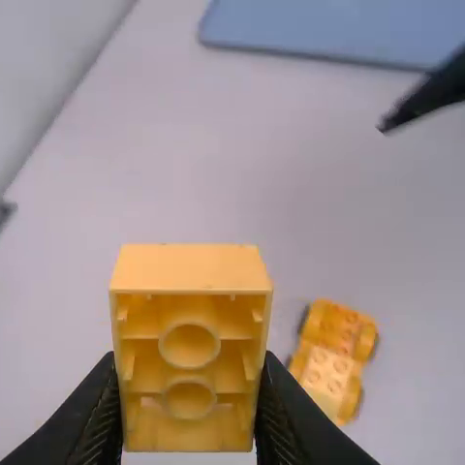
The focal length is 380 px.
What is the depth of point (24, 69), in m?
0.492
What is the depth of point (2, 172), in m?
0.501
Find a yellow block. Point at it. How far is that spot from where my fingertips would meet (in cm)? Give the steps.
Where the fingertips would meet: pixel (183, 373), depth ≈ 9.5 cm
Yellow block: pixel (189, 269), depth ≈ 7.9 cm
Ahead = object depth - fingertip depth = 7.9 - 9.5 = -1.6 cm
Right of the fingertips ≈ 0.1 cm
Down from the fingertips ≈ -2.7 cm
Total distance = √(ahead² + right² + down²) = √((-1.6)² + 0.1² + (-2.7)²) = 3.1 cm
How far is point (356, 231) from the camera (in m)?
0.382
